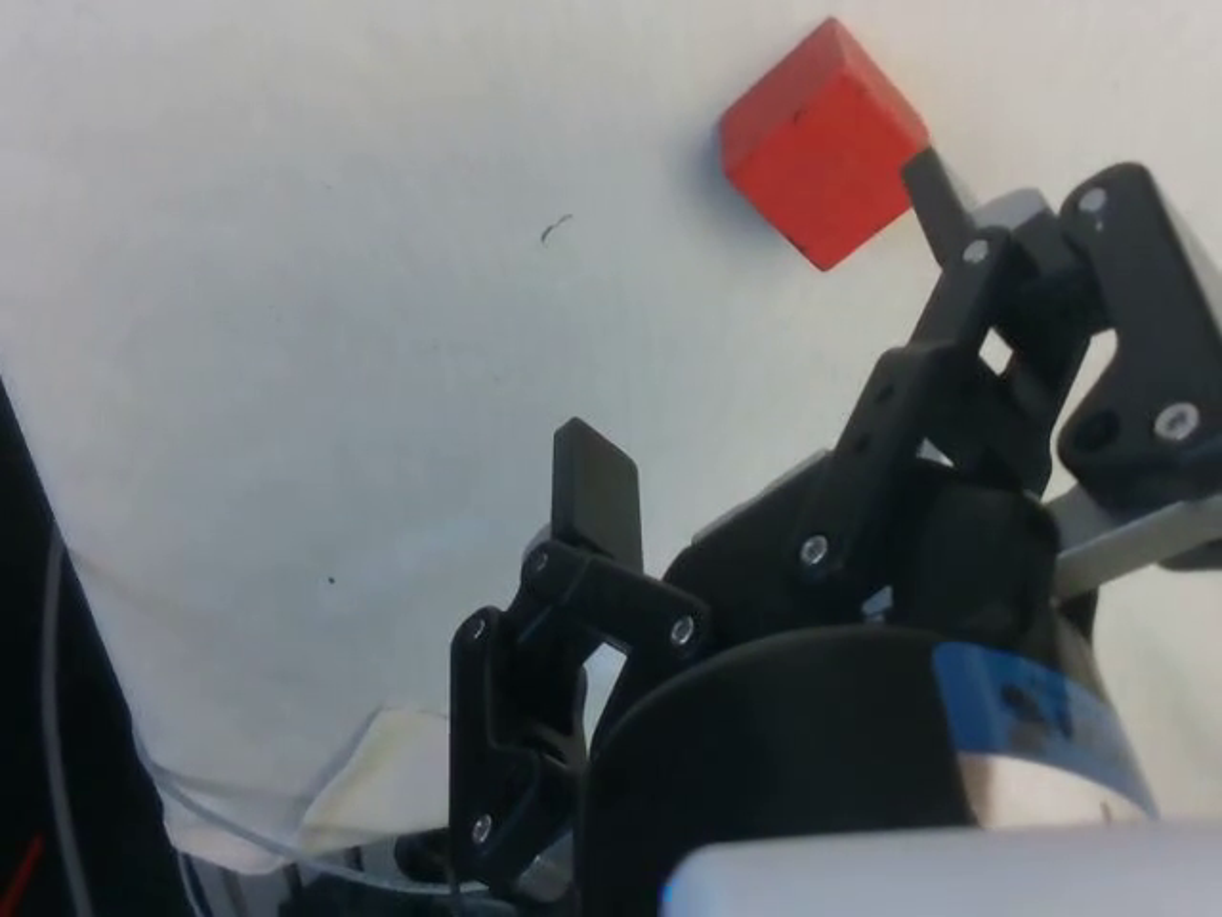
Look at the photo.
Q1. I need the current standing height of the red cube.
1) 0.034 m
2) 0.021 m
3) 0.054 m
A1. 3

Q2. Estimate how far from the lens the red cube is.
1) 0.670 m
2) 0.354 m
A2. 2

